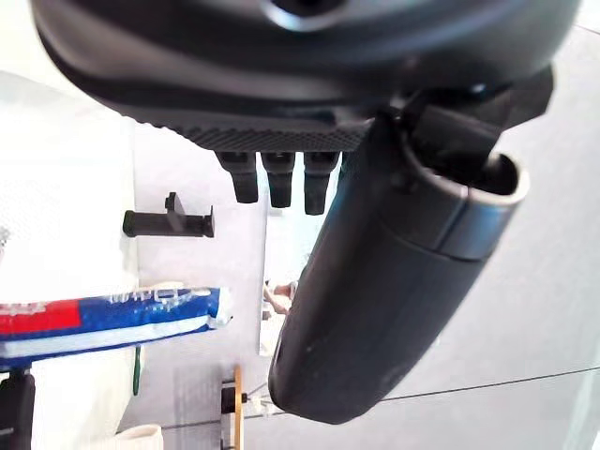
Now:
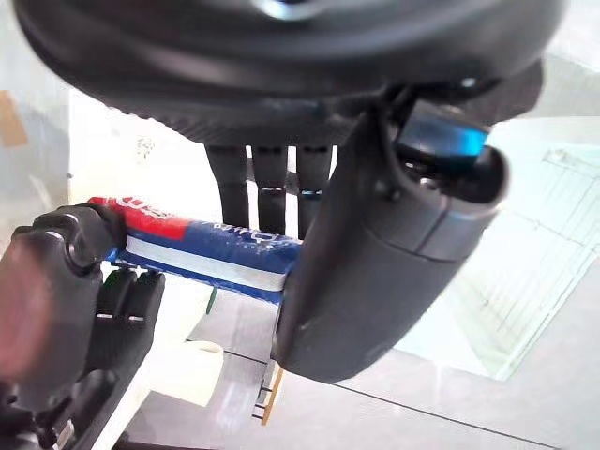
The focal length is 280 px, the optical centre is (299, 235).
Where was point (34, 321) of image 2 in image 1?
hidden
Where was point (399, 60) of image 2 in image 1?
on the gripper
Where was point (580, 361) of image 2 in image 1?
out of view
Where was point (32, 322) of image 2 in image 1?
hidden
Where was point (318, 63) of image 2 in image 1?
on the gripper
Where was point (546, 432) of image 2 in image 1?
out of view
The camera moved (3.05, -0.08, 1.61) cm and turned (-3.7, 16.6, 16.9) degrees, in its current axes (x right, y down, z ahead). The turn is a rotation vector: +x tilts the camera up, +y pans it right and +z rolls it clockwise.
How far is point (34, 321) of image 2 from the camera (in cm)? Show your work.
In image 1: hidden, so can't triangulate
Estimated depth ≈ 69.8 cm
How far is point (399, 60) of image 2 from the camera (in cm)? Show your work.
In image 1: it moves with the camera, so can't triangulate
Estimated depth ≈ 4.4 cm
